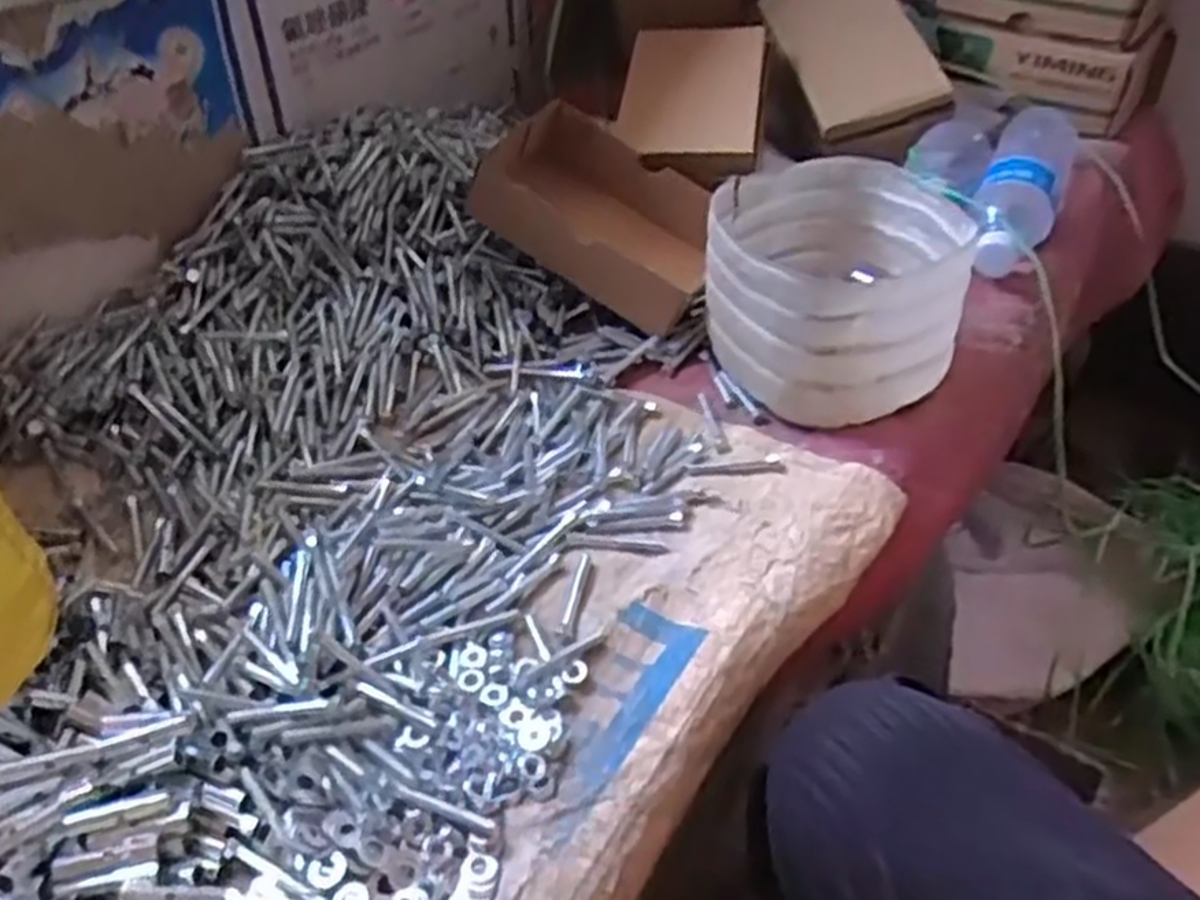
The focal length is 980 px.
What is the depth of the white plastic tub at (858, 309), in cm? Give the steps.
Opposite edges: (704, 278), (971, 278)
True size ≈ 18.5 cm
Apparent size = 971 - 704 = 267 px
Depth = focal length * true size / apparent size = 980 * 18.5 / 267 = 67.9 cm
